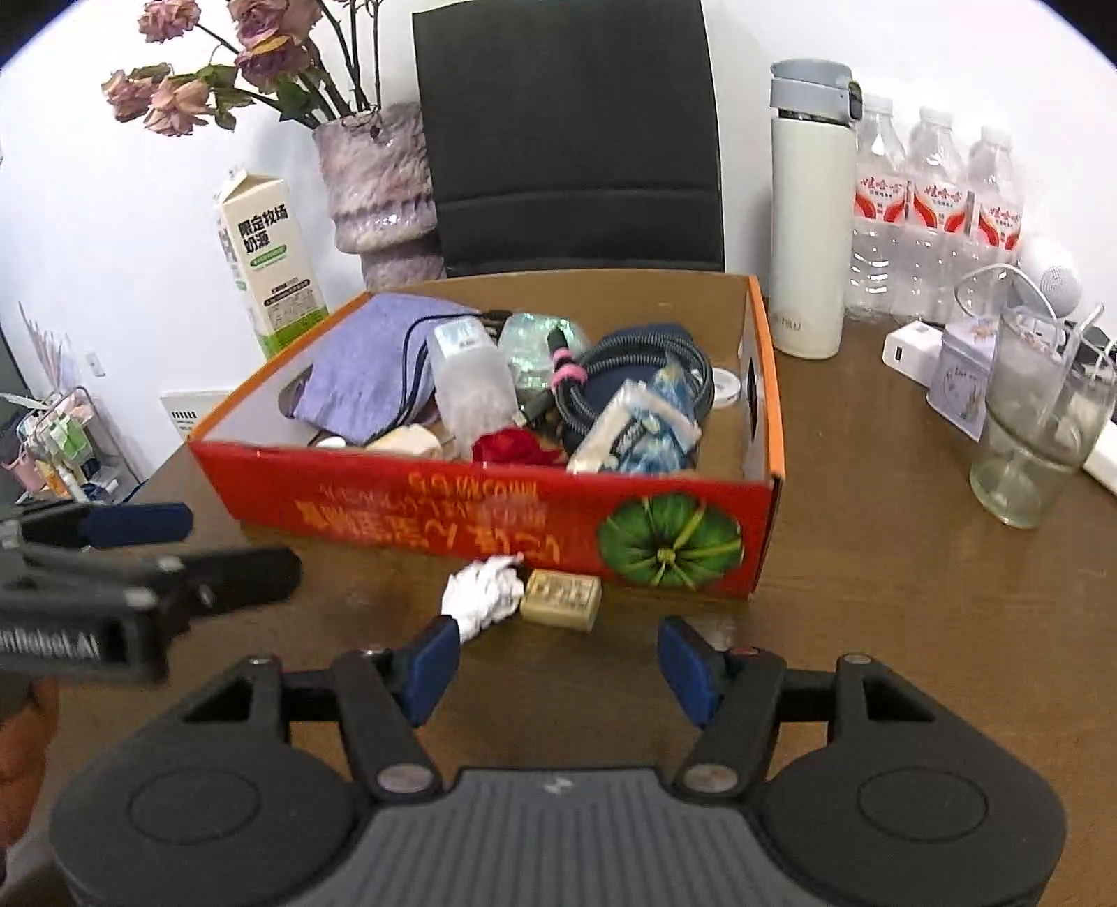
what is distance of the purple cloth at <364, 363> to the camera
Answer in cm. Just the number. 34.3
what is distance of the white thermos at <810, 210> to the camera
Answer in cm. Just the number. 29.0
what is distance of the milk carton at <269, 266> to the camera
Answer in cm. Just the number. 41.2
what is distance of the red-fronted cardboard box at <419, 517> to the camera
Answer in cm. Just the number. 23.3
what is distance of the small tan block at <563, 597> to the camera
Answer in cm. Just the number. 21.9
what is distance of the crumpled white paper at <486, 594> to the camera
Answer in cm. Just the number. 21.0
